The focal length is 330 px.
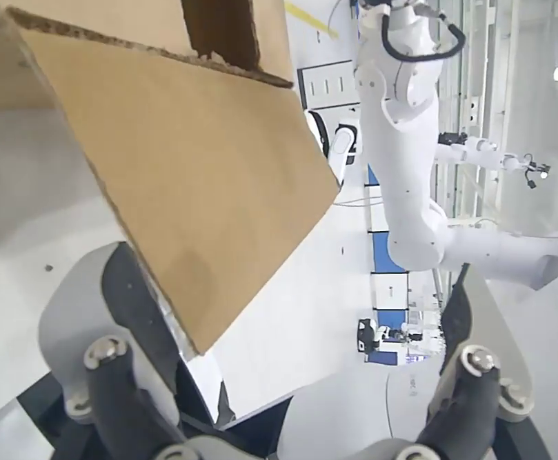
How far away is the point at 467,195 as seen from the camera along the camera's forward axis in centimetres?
850.9

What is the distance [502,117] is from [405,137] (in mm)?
8629

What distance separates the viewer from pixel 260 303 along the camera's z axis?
2169 millimetres

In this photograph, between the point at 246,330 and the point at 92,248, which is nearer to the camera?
the point at 92,248

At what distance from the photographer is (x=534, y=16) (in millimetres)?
5973

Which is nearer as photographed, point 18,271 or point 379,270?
point 18,271

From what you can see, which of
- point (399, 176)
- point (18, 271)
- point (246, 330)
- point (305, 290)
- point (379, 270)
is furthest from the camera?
point (379, 270)

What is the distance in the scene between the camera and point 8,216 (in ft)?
0.790

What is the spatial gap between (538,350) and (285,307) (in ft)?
7.691

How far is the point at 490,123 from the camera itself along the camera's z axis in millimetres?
7297

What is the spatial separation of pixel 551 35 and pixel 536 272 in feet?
26.373

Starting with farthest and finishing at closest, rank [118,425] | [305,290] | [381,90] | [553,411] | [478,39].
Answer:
1. [478,39]
2. [305,290]
3. [381,90]
4. [553,411]
5. [118,425]

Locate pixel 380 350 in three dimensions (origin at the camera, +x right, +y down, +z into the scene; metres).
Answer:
(2.134, 2.538, 6.664)

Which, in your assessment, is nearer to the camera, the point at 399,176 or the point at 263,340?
the point at 399,176

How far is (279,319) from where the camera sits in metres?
2.497

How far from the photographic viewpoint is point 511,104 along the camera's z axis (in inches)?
272.52

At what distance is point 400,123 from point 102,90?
1.255ft

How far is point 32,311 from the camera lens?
249mm

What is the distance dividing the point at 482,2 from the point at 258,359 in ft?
27.041

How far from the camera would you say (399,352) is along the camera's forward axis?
260.38 inches

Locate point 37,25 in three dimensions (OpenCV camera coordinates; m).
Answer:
(-0.081, -0.068, 0.113)

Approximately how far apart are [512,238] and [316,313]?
3.128m

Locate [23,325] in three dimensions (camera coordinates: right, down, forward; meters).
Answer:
(-0.189, 0.070, 0.241)
